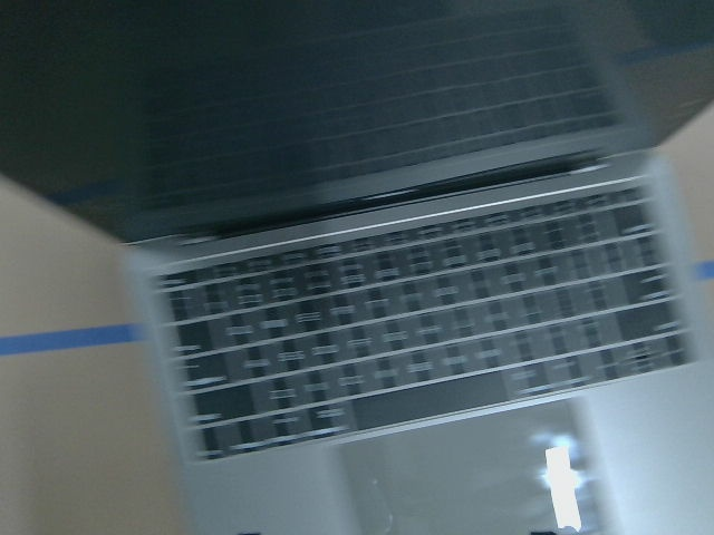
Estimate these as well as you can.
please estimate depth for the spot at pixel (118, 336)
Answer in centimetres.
Relative to the camera, the spot at pixel (118, 336) sits at a depth of 28.2 cm.
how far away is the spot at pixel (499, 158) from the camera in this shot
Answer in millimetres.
Seen from the camera, the spot at pixel (499, 158) lies at a depth of 246 mm.
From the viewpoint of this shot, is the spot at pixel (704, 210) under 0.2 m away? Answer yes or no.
no
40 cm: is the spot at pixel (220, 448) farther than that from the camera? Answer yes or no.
no
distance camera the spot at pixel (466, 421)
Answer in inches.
The spot at pixel (466, 421) has a depth from the camera of 10.9 in.
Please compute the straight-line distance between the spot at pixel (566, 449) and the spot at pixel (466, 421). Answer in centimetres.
A string stretched from the spot at pixel (566, 449) to the spot at pixel (466, 421) would measure 5.5 cm.
